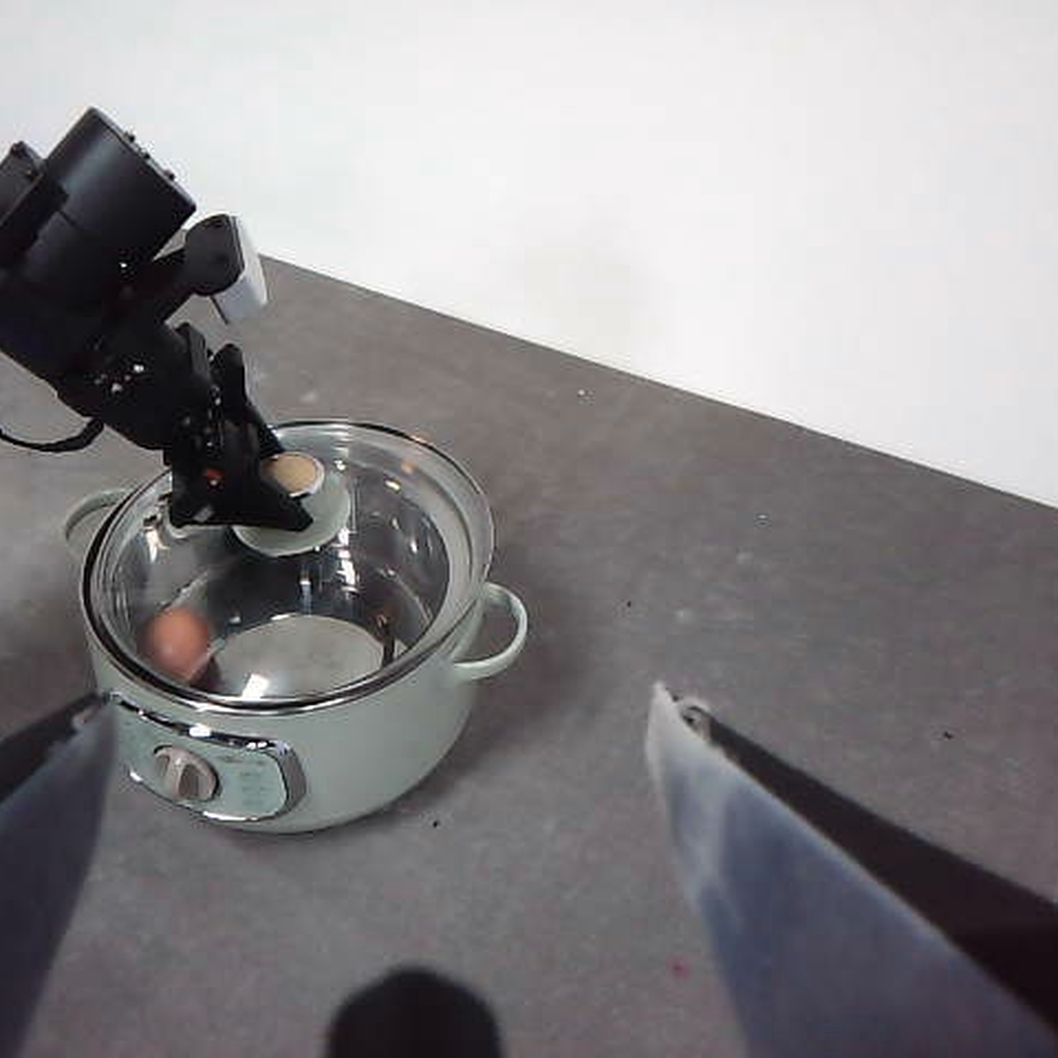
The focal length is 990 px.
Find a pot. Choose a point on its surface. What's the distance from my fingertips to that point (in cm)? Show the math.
Where the fingertips would meet: at (400, 717), depth: about 13.4 cm
Pot: at (331, 721), depth: about 52.2 cm
Ahead = object depth - fingertip depth = 52.2 - 13.4 = 38.8 cm
Right of the fingertips: about -3.6 cm
Down from the fingertips: about 7.7 cm
Distance = sqrt(ahead^2 + right^2 + down^2) = sqrt(38.8^2 + (-3.6)^2 + 7.7^2) = 39.7 cm
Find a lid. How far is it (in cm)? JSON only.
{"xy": [230, 622], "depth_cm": 68.4}
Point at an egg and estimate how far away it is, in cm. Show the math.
Position in the image: (175, 640)
Opposite edges: (153, 617), (203, 667)
Size in pixels = sqrt((203 - 153)^2 + (667 - 617)^2) = 71 px
True size: about 4.6 cm
Distance = focal length * true size / size in pixels = 990 * 4.6 / 71 = 64.1 cm
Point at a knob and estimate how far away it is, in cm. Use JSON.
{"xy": [186, 776], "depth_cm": 53.2}
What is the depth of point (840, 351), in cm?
84.8
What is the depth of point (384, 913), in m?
0.573
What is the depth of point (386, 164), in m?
0.986
